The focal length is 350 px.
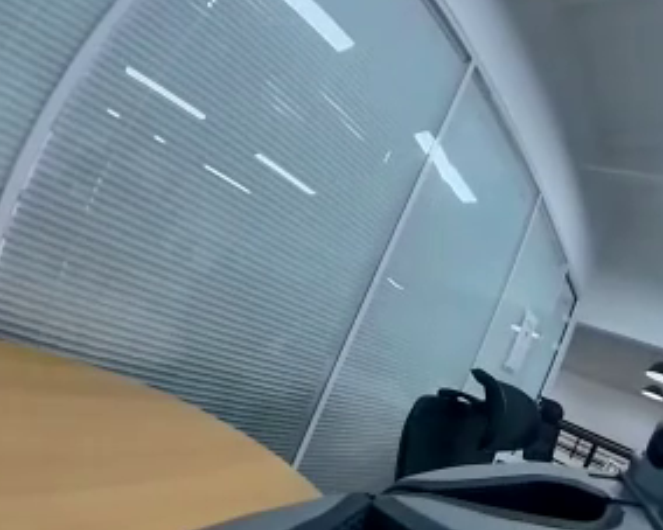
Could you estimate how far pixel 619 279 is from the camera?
3127mm

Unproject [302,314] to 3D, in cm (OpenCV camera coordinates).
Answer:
(-10.0, 16.4, 118.2)

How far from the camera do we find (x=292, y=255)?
1.125m

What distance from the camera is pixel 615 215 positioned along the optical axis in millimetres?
3060

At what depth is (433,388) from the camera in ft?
5.747

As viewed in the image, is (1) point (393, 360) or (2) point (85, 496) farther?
(1) point (393, 360)

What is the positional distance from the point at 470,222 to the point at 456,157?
341 mm

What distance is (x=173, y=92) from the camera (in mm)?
837

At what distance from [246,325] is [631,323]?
152.10 inches

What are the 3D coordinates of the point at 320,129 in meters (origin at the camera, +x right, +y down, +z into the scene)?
(-0.037, -0.427, 1.105)

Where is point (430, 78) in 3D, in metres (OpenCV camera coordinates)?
(0.383, -0.770, 1.348)

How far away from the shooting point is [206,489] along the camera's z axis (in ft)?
1.662

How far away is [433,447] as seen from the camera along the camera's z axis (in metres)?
0.630

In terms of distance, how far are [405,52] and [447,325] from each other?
1.257m

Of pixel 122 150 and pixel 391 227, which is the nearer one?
pixel 122 150

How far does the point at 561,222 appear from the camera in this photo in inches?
95.31

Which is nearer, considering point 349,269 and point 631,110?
point 349,269

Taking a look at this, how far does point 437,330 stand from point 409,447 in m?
1.152

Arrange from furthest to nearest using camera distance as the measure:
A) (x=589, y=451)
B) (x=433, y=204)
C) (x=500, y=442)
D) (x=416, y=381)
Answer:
(x=589, y=451), (x=416, y=381), (x=433, y=204), (x=500, y=442)

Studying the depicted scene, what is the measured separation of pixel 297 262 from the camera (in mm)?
1138

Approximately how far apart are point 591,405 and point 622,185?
3.034 metres

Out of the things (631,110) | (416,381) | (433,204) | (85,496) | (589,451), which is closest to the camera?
(85,496)

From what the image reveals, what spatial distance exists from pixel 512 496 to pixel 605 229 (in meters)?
4.402
